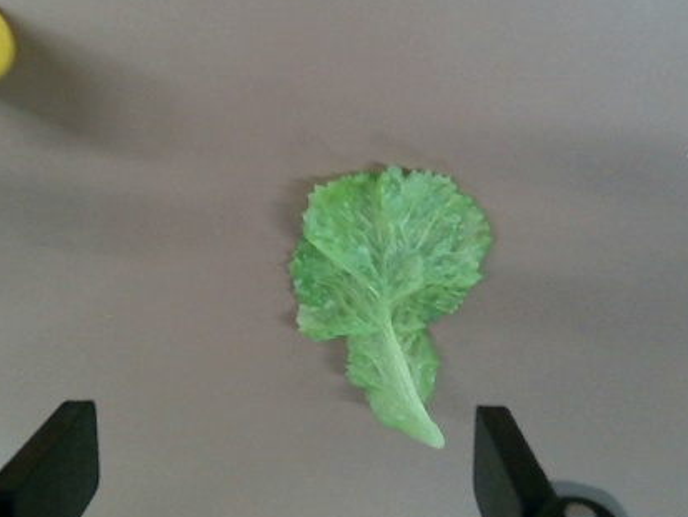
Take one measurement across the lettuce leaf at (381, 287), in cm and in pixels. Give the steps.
Real size: about 13.6 cm
Edges: (359, 386), (409, 171)
Apparent size = sqrt((409 - 359)^2 + (386 - 171)^2) = 221 px
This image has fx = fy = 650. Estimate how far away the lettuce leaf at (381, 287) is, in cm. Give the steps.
Distance = focal length * real size / apparent size = 650 * 13.6 / 221 = 40.0 cm
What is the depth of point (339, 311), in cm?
38.5
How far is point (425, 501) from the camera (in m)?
0.455
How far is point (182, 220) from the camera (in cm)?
38.0
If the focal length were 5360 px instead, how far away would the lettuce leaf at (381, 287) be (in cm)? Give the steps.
Distance = focal length * real size / apparent size = 5360 * 13.6 / 221 = 329.8 cm
